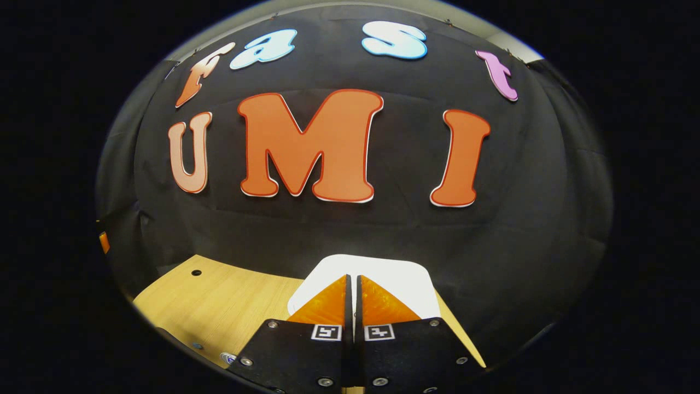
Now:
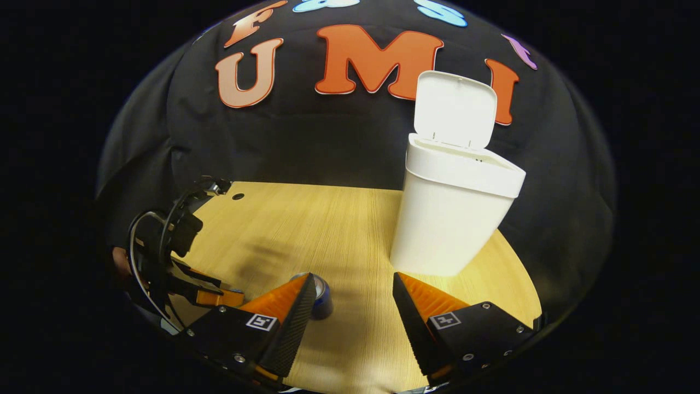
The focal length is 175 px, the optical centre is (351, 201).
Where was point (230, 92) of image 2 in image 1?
[178, 172]
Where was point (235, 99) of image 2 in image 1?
[182, 181]
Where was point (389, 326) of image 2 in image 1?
out of view
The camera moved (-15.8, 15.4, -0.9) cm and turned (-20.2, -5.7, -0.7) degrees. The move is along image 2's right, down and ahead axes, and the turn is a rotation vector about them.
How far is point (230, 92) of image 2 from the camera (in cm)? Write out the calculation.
Match in image 1: (178, 172)
Lens distortion: too large to triangulate
Estimated depth ≈ 38.2 cm
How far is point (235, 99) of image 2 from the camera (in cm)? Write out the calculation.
Match in image 1: (182, 181)
Lens distortion: too large to triangulate
Estimated depth ≈ 40.7 cm
